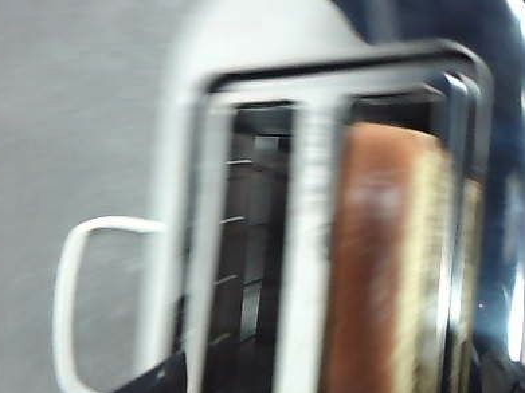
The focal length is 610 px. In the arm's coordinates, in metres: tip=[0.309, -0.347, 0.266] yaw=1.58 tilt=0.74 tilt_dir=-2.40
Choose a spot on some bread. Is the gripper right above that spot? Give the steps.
Bread: at (380, 314)
Going straight down, the gripper lands at: (336, 370)
Gap right in the picture: about -0.011 m (measured in the arm's xy plane; from this camera angle, the point appears right of the landing spot)
Gap up in the picture: about 0.014 m
Picture right, in the arm's axes = (cos(yaw), sin(yaw)) = (cos(1.58), sin(1.58)) = (-0.009, 1.000)
Picture up, in the arm's axes = (-sin(yaw), cos(yaw)) = (-1.000, -0.009)
Move = gap right * picture right + gap up * picture up = -0.011 * (-0.009, 1.000) + 0.014 * (-1.000, -0.009) = (-0.014, -0.011) m
Target = tip + move = (0.309, -0.347) + (-0.014, -0.011) = (0.295, -0.358) m
Distance to move = sqrt((-0.014)^2 + (-0.011)^2) = 0.018 m
Lined up (within 0.02 m)? 0.018 < 0.02, so yes
